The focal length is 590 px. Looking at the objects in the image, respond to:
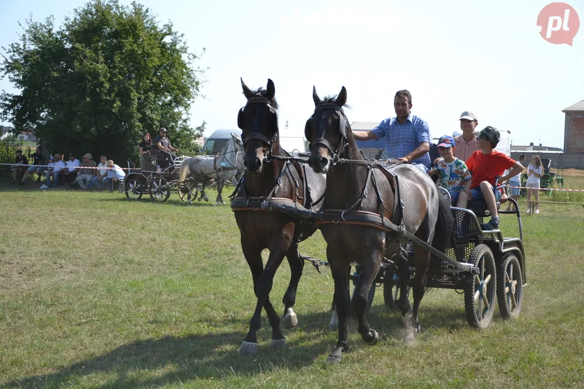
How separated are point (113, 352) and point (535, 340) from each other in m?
3.72

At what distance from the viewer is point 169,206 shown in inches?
674

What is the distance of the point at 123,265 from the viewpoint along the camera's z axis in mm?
9188

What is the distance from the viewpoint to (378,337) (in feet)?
16.8

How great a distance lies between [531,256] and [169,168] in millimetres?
11976

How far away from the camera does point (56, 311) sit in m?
6.50

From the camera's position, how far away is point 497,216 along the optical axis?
6.08 meters

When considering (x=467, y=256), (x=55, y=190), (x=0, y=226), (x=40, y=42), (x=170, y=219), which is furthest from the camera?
(x=40, y=42)

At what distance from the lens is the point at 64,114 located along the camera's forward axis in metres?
25.0

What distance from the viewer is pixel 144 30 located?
2633 centimetres

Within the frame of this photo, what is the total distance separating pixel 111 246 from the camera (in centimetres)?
1051

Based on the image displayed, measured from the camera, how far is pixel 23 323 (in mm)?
5996

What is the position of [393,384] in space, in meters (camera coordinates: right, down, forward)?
(0.71, 1.33, 4.12)

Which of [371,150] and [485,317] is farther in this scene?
[371,150]

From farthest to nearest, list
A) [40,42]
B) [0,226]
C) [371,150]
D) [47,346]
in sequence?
[371,150] > [40,42] > [0,226] > [47,346]

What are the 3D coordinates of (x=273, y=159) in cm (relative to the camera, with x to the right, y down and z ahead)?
(-16, -31, 527)

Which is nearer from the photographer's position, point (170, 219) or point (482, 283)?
point (482, 283)

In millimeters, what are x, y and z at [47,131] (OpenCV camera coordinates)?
(-10602, -2730, 25500)

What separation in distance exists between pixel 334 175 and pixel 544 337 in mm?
2446

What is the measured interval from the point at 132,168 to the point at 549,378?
18.4 meters

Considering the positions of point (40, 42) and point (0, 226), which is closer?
point (0, 226)

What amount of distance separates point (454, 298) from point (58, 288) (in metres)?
5.06

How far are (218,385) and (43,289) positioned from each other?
4.22 m
